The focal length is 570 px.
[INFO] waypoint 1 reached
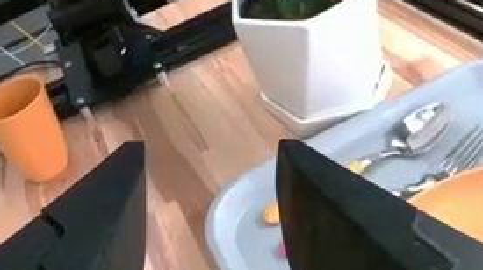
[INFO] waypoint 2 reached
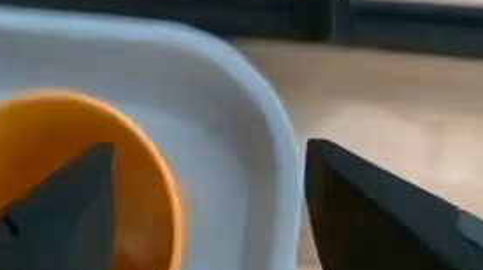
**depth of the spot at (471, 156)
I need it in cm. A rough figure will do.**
Looks like 26 cm.

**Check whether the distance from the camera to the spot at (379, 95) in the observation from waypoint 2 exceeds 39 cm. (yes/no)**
No.

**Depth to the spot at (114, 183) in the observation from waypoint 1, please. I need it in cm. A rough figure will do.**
Roughly 8 cm from the viewpoint.

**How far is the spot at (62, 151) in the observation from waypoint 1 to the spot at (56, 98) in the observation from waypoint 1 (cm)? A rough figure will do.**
Estimated: 12 cm.

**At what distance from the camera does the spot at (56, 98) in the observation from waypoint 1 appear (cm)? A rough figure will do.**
That's 73 cm.

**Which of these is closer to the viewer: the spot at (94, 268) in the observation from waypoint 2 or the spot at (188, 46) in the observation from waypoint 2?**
Going with the spot at (94, 268) in the observation from waypoint 2.

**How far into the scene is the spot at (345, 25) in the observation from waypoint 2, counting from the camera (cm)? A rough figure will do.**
24 cm from the camera.

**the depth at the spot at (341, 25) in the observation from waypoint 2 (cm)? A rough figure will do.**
24 cm from the camera.

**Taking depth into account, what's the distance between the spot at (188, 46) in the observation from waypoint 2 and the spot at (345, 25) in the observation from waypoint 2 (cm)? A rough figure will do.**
~7 cm

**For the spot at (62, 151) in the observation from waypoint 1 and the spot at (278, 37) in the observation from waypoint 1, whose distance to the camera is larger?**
The more distant is the spot at (62, 151) in the observation from waypoint 1.

